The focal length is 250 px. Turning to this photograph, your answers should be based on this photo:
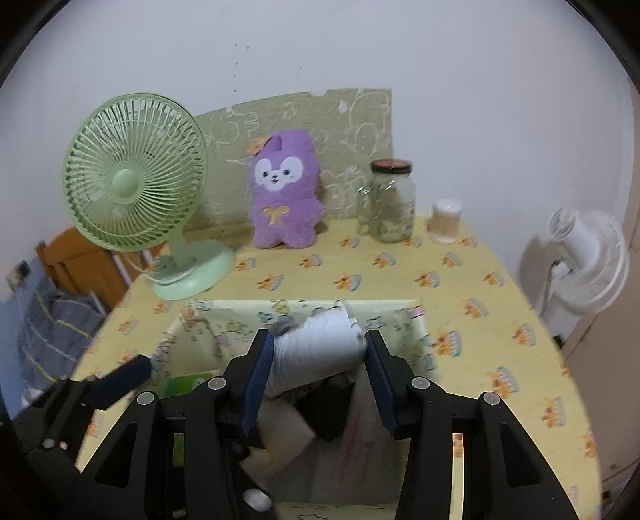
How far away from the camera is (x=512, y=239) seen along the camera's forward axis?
0.522m

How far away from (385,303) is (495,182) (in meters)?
0.515

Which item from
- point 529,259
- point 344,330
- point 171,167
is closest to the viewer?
point 344,330

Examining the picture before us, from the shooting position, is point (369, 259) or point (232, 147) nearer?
point (369, 259)

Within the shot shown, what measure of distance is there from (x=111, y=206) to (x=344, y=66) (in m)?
0.450

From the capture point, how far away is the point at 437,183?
1.529 ft

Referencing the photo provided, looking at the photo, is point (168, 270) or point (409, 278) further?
point (168, 270)

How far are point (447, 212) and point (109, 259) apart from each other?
0.951 m

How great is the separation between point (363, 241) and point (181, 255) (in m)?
0.332

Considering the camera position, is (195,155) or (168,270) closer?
(195,155)

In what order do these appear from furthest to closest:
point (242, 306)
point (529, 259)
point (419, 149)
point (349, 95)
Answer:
point (529, 259) → point (419, 149) → point (349, 95) → point (242, 306)

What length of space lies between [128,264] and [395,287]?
0.751m

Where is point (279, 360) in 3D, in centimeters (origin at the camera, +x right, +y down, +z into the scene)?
(-1.9, 4.3, 11.7)

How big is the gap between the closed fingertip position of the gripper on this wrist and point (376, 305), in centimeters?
6.5

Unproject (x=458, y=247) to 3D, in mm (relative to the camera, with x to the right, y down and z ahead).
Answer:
(259, -50, 402)

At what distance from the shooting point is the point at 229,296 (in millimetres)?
357

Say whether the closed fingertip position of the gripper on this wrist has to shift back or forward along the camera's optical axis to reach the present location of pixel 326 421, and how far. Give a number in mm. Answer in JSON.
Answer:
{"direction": "forward", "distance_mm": 32}

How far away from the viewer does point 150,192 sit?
0.238m

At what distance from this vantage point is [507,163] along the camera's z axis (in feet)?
1.343

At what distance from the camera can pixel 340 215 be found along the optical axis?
0.528 metres

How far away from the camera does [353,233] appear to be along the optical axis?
475mm

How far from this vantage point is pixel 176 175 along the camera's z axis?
258mm

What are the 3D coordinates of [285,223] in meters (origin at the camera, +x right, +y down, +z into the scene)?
(-0.056, -0.087, 0.418)

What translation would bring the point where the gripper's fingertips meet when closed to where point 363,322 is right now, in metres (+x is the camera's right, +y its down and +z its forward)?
(0.033, 0.000, 0.052)

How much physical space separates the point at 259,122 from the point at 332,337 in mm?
464

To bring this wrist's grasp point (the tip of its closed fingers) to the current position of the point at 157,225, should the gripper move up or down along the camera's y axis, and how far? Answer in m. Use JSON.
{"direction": "up", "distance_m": 0.102}

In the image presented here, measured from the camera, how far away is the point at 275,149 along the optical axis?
1.337 feet
